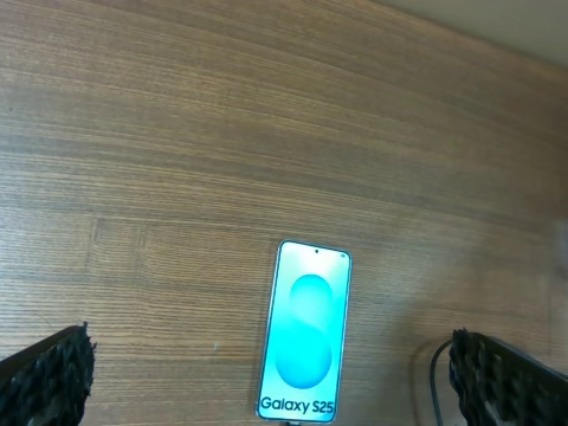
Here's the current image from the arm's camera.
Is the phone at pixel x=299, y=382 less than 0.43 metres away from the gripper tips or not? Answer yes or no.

Yes

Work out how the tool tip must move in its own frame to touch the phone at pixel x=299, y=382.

Right 0.018 metres, down 0.193 metres, forward 0.152 metres

